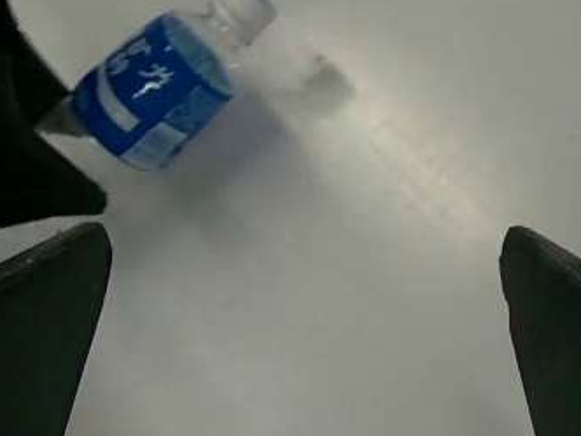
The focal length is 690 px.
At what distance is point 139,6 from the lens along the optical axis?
1.600 feet

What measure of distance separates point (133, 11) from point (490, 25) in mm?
254

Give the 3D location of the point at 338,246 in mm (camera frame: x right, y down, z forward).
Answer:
(28, 16, 404)

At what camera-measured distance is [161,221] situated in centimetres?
45.2

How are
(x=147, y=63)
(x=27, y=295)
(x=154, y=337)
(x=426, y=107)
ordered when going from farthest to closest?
(x=154, y=337) → (x=426, y=107) → (x=147, y=63) → (x=27, y=295)

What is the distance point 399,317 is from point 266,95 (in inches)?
6.38

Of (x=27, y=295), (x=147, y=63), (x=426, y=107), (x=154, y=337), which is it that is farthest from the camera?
(x=154, y=337)

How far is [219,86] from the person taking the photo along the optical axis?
1.231 feet

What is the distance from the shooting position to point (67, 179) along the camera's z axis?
373 mm

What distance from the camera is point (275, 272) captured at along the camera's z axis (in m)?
0.417

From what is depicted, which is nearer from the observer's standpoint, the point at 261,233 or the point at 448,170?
the point at 448,170

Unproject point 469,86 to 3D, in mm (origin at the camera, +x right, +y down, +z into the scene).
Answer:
(104, -76, 387)

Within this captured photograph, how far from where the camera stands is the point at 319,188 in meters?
0.413

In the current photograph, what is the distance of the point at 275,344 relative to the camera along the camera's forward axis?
1.345 ft

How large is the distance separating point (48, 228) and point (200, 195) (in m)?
0.120

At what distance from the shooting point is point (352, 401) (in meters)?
0.388

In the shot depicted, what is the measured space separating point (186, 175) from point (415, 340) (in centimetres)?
18.0

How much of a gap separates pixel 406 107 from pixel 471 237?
8.5cm

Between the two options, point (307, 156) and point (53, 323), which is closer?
point (53, 323)

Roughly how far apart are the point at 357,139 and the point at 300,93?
50mm

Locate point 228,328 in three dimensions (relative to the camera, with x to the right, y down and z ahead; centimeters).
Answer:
(-3.7, 6.5, 42.3)

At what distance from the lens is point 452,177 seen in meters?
0.383

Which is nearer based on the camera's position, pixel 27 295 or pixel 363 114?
pixel 27 295
